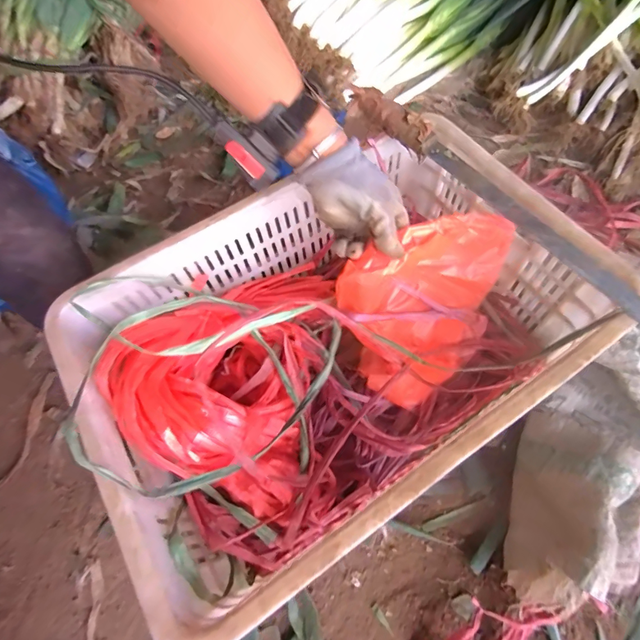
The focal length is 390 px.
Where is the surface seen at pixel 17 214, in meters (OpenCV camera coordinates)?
(-0.323, -0.114, 0.430)

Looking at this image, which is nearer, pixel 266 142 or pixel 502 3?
pixel 266 142

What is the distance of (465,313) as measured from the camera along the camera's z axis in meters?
0.479

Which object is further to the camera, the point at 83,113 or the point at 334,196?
the point at 83,113

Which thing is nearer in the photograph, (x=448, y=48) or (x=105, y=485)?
(x=105, y=485)

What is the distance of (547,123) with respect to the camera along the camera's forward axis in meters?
0.843

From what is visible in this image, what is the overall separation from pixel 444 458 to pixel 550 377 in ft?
0.416

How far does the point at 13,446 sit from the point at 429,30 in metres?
1.340

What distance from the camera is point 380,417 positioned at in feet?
1.687

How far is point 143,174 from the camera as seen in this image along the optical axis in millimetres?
962

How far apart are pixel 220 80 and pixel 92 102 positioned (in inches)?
41.04

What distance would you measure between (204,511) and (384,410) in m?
0.245

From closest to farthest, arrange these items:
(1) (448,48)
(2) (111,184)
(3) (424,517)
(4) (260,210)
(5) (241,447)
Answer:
(5) (241,447) → (4) (260,210) → (3) (424,517) → (2) (111,184) → (1) (448,48)

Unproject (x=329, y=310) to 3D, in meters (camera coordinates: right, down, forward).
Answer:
(0.012, -0.011, 0.439)

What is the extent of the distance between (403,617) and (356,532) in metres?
0.322

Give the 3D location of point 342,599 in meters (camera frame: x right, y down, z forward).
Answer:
(0.032, 0.378, 0.533)

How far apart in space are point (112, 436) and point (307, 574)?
0.211 metres

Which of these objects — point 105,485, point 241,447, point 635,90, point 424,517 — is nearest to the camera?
point 105,485

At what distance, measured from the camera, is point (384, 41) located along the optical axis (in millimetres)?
1064

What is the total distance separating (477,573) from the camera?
0.523 m

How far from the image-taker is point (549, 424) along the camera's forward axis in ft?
1.759

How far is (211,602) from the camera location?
13.53 inches

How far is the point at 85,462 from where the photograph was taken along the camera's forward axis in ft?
1.039
